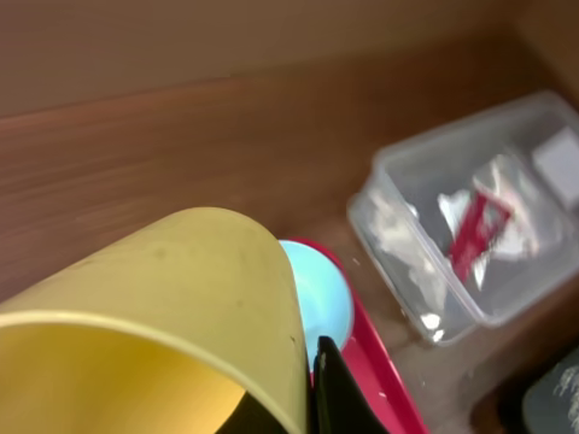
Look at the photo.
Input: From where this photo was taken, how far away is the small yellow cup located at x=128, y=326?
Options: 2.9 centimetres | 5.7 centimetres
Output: 5.7 centimetres
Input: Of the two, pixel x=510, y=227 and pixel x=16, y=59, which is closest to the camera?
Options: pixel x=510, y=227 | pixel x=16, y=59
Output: pixel x=16, y=59
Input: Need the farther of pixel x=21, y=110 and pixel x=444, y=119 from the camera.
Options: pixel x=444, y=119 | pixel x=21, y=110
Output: pixel x=444, y=119
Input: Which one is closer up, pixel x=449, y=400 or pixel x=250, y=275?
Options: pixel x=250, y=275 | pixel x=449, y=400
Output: pixel x=250, y=275
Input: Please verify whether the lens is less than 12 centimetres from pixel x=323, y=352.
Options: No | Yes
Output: Yes
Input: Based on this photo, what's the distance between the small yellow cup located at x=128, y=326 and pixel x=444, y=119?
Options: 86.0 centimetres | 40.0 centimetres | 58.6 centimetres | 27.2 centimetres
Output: 58.6 centimetres
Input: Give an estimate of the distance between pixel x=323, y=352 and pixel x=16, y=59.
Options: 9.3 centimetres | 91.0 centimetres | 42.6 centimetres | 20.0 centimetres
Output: 42.6 centimetres
